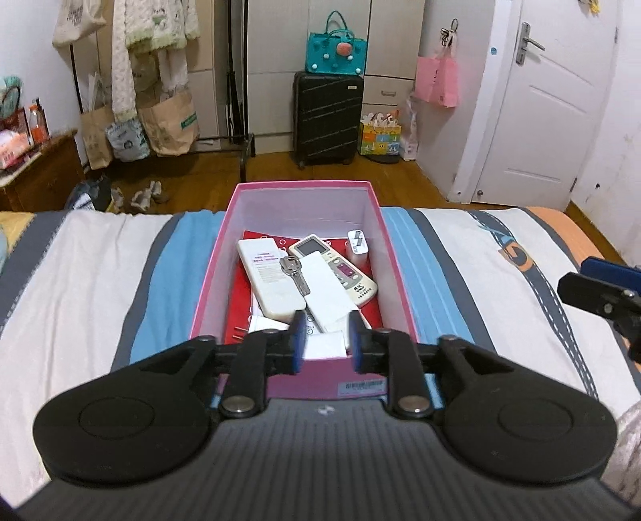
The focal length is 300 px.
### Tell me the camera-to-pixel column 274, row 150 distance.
approx. 1.74 m

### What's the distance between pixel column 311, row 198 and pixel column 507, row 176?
approx. 1.41 m

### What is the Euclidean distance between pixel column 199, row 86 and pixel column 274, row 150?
approx. 0.61 m

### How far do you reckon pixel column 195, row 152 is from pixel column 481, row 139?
approx. 1.47 m

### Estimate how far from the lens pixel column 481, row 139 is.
approx. 1.24 m

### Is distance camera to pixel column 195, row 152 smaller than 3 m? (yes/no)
yes

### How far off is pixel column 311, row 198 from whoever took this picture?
approx. 0.46 m

